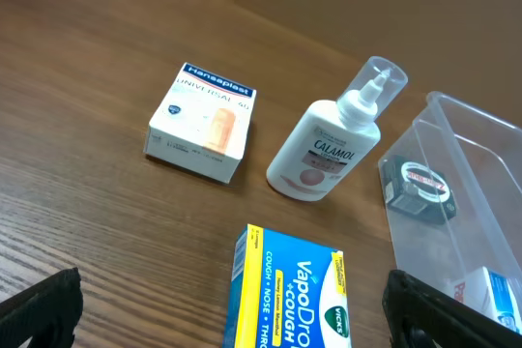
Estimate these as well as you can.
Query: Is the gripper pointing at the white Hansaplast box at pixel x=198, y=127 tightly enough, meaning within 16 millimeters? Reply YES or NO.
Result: NO
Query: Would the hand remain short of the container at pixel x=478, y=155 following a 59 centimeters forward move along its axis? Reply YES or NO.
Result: NO
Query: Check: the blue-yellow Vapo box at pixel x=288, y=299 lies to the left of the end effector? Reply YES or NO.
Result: NO
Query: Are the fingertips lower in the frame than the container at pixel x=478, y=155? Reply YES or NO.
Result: YES
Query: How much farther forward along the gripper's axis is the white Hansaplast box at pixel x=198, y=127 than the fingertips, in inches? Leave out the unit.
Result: 7.2
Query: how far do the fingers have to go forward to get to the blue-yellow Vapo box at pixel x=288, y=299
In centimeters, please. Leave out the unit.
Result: 7.6
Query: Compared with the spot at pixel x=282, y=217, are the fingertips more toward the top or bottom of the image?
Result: bottom
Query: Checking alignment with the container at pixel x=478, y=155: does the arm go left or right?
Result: right
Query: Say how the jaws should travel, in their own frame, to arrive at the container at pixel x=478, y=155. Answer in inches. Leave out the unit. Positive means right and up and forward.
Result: [10.9, -2.5, 10.1]
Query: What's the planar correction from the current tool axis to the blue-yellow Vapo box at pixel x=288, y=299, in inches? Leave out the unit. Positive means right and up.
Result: [1.4, -3.5]
